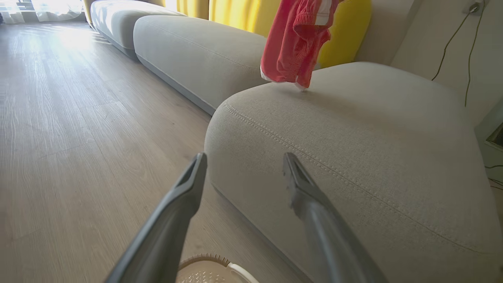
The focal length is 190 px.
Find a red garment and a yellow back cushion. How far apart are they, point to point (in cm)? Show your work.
Red garment: at (292, 43), depth ≈ 37.5 cm
Yellow back cushion: at (349, 31), depth ≈ 100.6 cm
Difference across the image ≈ 58.8 cm
Depth difference = 100.6 - 37.5 = 63.1 cm
Straight-line distance = sqrt(difference across the image^2 + depth difference^2) = sqrt(58.8^2 + 63.1^2) = 86.2 cm
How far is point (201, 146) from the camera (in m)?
0.818
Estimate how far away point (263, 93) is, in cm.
46.0
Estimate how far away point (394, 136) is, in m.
0.352
